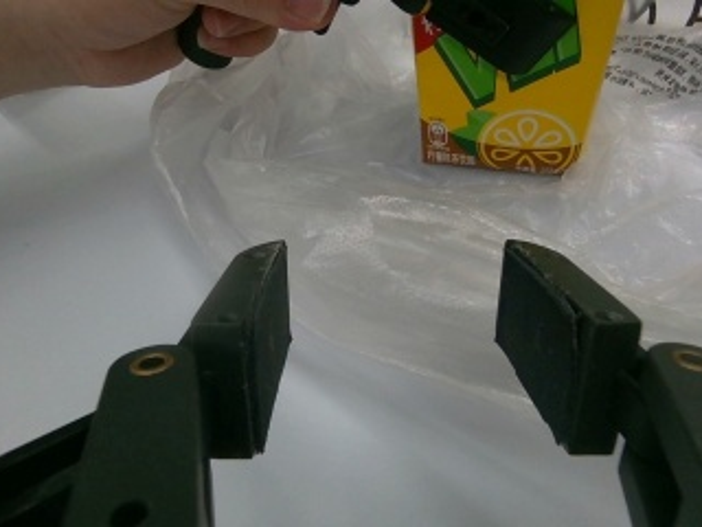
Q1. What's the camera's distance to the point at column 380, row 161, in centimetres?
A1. ~21.8cm

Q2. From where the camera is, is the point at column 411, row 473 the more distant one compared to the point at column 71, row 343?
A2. No

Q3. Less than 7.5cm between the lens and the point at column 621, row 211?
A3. No

